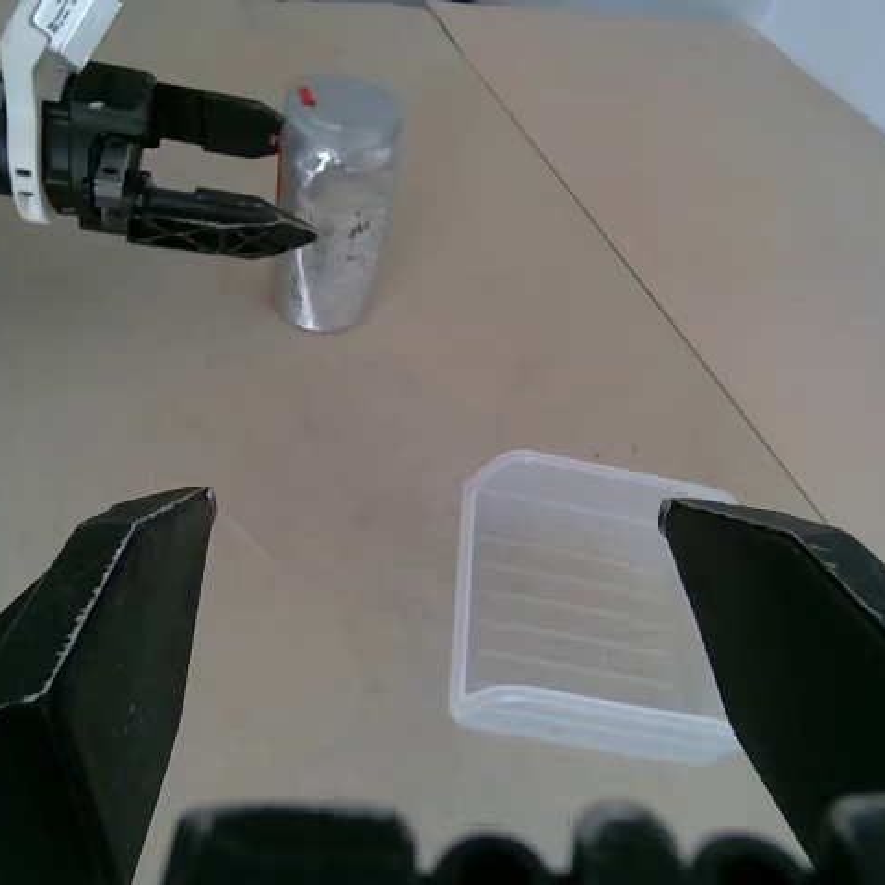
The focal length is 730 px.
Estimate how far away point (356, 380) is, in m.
0.35
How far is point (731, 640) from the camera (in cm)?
8.6
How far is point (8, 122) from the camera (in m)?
0.26
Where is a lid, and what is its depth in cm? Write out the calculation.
Pixel: (342, 111)
Endpoints: (286, 112), (401, 112)
Apparent size = 401 − 286 = 115 px
True size ≈ 4.9 cm
Depth = focal length × true size / apparent size = 730 × 4.9 / 115 = 31.1 cm
